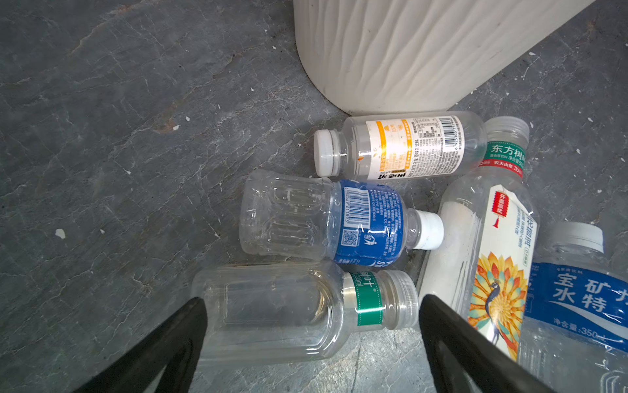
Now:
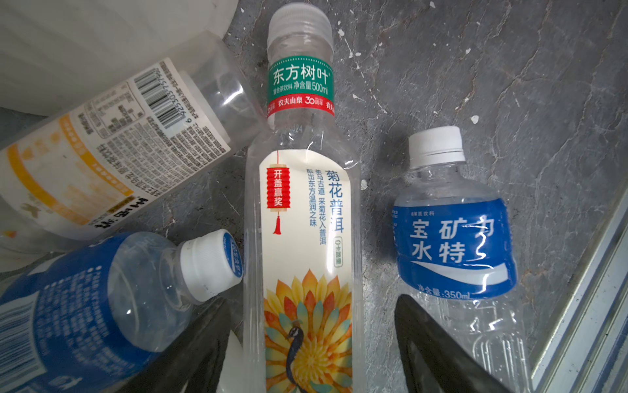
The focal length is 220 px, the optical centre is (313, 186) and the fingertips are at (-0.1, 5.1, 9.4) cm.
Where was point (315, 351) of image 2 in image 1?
[504, 304]
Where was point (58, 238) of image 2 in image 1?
[367, 171]
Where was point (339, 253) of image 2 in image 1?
[526, 258]
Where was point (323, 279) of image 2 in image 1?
[516, 266]
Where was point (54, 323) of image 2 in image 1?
[380, 208]
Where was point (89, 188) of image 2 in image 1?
[399, 156]
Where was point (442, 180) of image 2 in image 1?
[583, 258]
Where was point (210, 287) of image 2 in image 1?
[427, 242]
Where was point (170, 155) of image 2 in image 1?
[436, 160]
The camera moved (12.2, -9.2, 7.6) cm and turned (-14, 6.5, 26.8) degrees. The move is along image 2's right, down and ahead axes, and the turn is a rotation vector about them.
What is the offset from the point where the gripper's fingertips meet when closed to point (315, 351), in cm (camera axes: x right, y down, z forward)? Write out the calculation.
In image 1: (504, 304)
Lens distortion: small
Corrected for the turn = (504, 304) rotated by (14, -6.5, -26.8) degrees = (473, 159)
Disparity in y = 159 - 351 = -192 px
Pixels from centre = 159 - 186 = -27 px
Depth = (focal length · move down - pixels from centre · move ahead) / disparity = (220 · (-9.2) - (-27) · 7.6) / (-192) = (-2024 - (-205.2)) / (-192) = -1818.8 / (-192) = 9.5 cm
Right of the camera ≈ 0.1 cm
Down from the camera ≈ 6.7 cm
From the fingertips = (right, down, depth) - fingertips = (0.1, 6.7, 9.5) - (-0.1, 5.1, 9.4) = (0.2, 1.6, 0.1) cm
Would closing now pinch that exact spot? maybe
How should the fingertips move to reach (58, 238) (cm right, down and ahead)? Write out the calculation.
In image 1: (367, 171)
Lens distortion: small
Corrected for the turn = (367, 171) rotated by (14, -6.5, -26.8) degrees = (319, 99)
Disparity in x = 319 - 58 = 261 px
Pixels from centre = 319 - 313 = 6 px
Depth = (focal length · move right - pixels from centre · move ahead) / disparity = (220 · 12.2 - 6 · 7.6) / 261 = (2684 - 45.6) / 261 = 2638.4 / 261 = 10.1 cm
Right of the camera = (x - centre x) · depth / focal length = (58 - 313) · 10.1 / 220 = -11.7 cm
Down from the camera = (y - centre y) · depth / focal length = (238 - 186) · 10.1 / 220 = 2.4 cm
From the fingertips = (right, down, depth) - fingertips = (-11.7, 2.4, 10.1) - (-0.1, 5.1, 9.4) = (-11.6, -2.7, 0.7) cm
Would closing now pinch that exact spot? no
